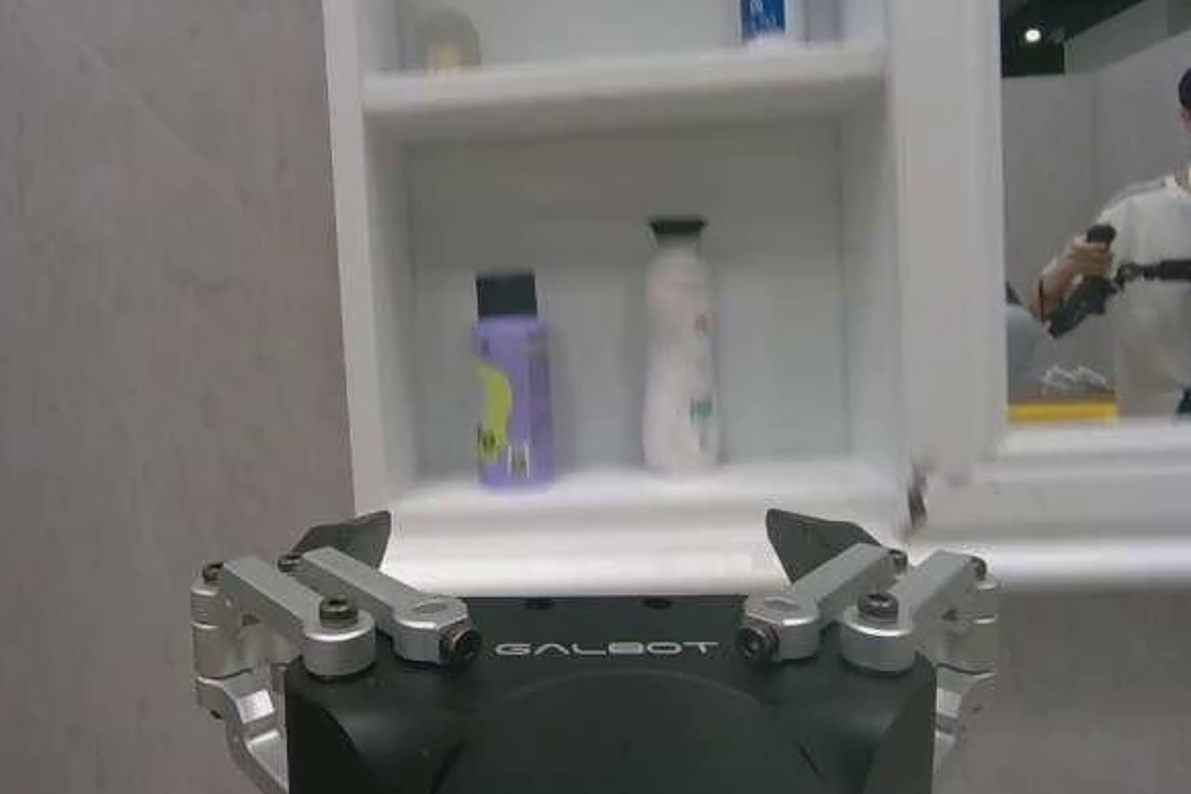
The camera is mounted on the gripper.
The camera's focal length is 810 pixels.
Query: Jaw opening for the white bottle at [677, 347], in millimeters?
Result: 37
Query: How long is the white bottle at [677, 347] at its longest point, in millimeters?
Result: 142
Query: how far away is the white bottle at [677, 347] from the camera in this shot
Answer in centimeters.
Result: 45.1
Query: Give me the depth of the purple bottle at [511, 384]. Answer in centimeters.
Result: 44.1
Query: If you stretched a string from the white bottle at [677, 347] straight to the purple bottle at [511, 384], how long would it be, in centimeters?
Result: 9.5
